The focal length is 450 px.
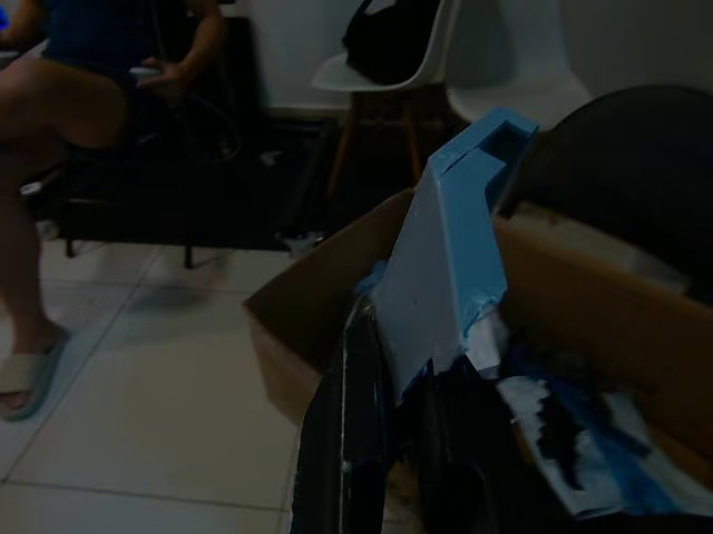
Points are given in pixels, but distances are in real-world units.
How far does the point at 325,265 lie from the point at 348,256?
40 mm

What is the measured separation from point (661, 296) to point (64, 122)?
1037 mm

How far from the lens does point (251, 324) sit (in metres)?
0.448

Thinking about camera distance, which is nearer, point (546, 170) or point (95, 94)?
point (546, 170)

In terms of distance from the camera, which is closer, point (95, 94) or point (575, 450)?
point (575, 450)

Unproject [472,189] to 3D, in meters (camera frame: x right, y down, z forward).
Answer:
(0.021, -0.012, 0.080)

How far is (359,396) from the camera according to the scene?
0.238ft

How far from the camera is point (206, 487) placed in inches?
33.91

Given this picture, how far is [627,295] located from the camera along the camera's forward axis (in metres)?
0.488

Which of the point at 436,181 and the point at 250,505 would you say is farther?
the point at 250,505

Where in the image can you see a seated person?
[89, 67]

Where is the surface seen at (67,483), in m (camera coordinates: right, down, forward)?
(-0.549, 0.429, 0.864)

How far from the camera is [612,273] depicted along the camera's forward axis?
493 millimetres

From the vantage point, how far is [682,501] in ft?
1.337

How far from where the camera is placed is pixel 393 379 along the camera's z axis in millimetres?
80

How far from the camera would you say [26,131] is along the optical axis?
86.8 centimetres

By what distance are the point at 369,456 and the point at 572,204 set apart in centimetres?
59.4
